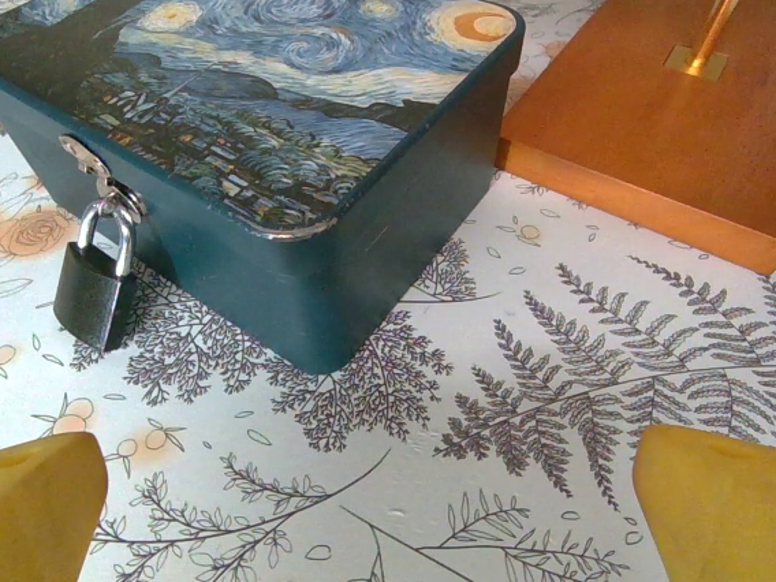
Query: Is it false that the blue swirly-painted tin seen at (265, 105) sits right of the photo's centre?
(a) yes
(b) no
Result: a
Query: If the blue swirly-painted tin seen at (265, 105) swapped spots with whatever lies at the centre of the frame, would the centre item head right or left?
(a) right
(b) left
Result: b
